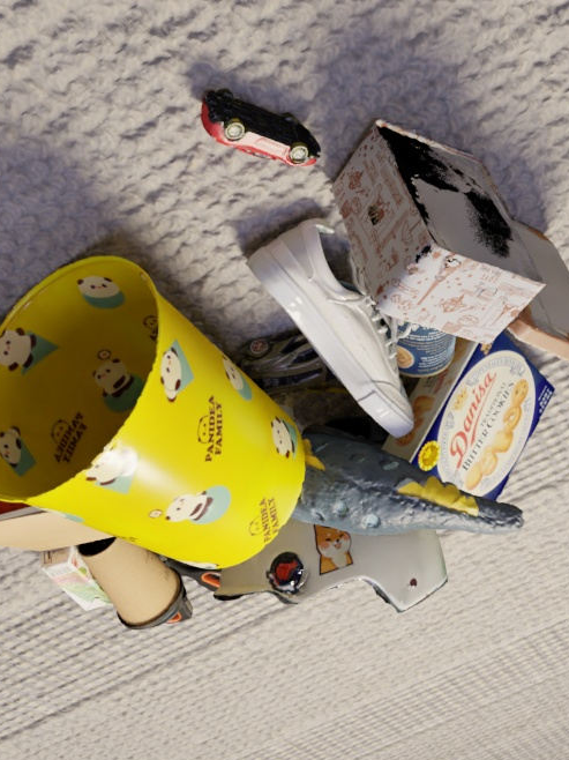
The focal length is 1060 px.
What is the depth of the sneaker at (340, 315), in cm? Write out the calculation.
Edge pixels: (276, 239), (413, 427)
True size across the line of sight ≈ 22.3 cm
Apparent size = sqrt((413 - 276)^2 + (427 - 239)^2) = 233 px
Depth = focal length * true size / apparent size = 1060 * 22.3 / 233 = 101.5 cm
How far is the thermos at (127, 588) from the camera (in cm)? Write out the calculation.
Edge pixels: (77, 547), (189, 617)
True size across the line of sight ≈ 16.0 cm
Apparent size = sqrt((189 - 77)^2 + (617 - 547)^2) = 132 px
Depth = focal length * true size / apparent size = 1060 * 16.0 / 132 = 128.5 cm
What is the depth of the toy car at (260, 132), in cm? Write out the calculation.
Edge pixels: (201, 107), (319, 154)
True size across the line of sight ≈ 10.4 cm
Apparent size = sqrt((319 - 201)^2 + (154 - 107)^2) = 127 px
Depth = focal length * true size / apparent size = 1060 * 10.4 / 127 = 86.8 cm
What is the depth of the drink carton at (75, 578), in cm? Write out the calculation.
Edge pixels: (53, 550), (91, 610)
True size across the line of sight ≈ 8.6 cm
Apparent size = sqrt((91 - 53)^2 + (610 - 550)^2) = 71 px
Depth = focal length * true size / apparent size = 1060 * 8.6 / 71 = 128.4 cm
